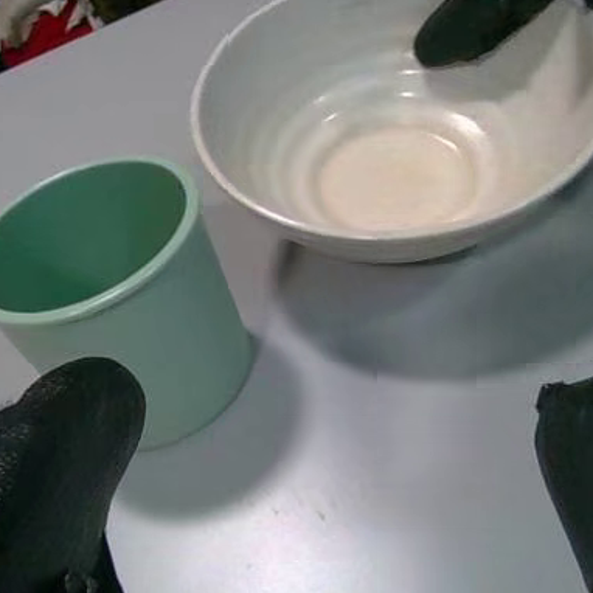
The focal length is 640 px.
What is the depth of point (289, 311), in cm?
25.6
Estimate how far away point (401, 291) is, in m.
0.250
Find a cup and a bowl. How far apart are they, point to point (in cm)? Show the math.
Cup: pixel (106, 294), depth ≈ 17.4 cm
Bowl: pixel (401, 123), depth ≈ 30.0 cm
Difference across the image ≈ 13.8 cm
Depth difference = 30.0 - 17.4 = 12.6 cm
Straight-line distance = sqrt(difference across the image^2 + depth difference^2) = sqrt(13.8^2 + 12.6^2) = 18.7 cm
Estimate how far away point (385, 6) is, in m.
0.281
